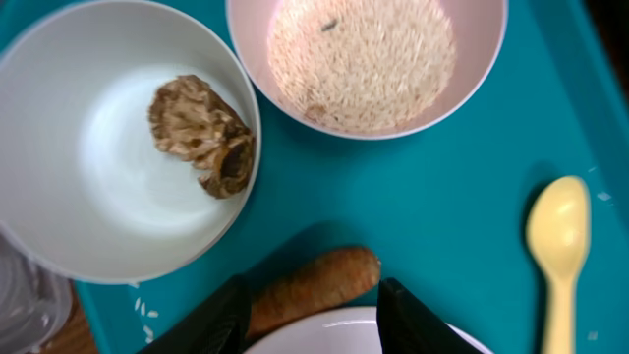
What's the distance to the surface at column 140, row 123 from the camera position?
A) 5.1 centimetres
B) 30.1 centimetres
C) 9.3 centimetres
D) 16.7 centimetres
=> D)
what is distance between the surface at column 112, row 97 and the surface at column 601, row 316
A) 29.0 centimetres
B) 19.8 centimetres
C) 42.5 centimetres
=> A)
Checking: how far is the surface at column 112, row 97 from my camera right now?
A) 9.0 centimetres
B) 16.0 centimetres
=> B)
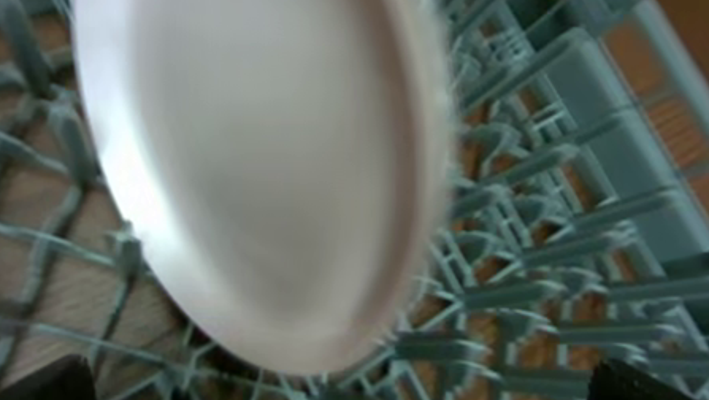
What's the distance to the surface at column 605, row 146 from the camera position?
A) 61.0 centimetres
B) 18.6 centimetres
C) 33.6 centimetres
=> C)
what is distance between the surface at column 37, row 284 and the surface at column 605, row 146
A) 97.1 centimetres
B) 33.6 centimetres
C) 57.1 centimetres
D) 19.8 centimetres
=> B)
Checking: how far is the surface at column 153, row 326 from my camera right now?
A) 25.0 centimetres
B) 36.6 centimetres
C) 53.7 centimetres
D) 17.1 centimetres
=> A)
